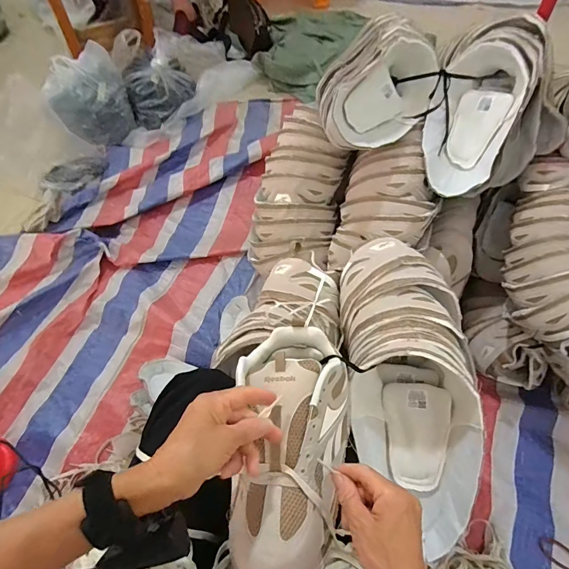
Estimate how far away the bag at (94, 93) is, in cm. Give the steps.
Edge pixels: (66, 56), (109, 146)
Actual span ≈ 30.5 cm
Span in the image = √((109 − 66)² + (146 − 56)²) = 100 px
Focal length ≈ 380 px
Depth = focal length × actual span ÷ span in the image = 380 × 30.5 ÷ 100 = 115.9 cm
